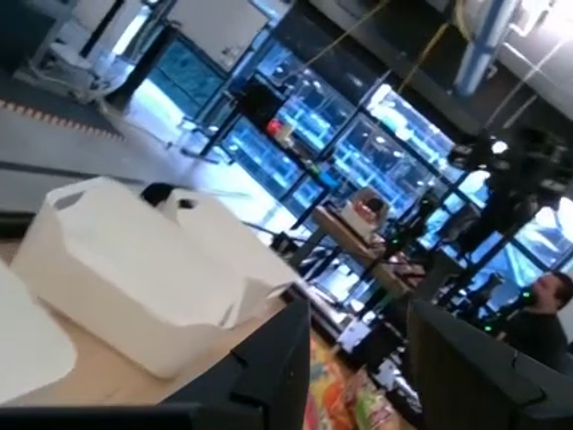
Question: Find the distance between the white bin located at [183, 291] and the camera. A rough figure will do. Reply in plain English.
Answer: From the viewpoint of this photo, the white bin located at [183, 291] is 0.49 m away.

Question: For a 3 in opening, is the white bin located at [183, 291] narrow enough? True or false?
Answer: False.

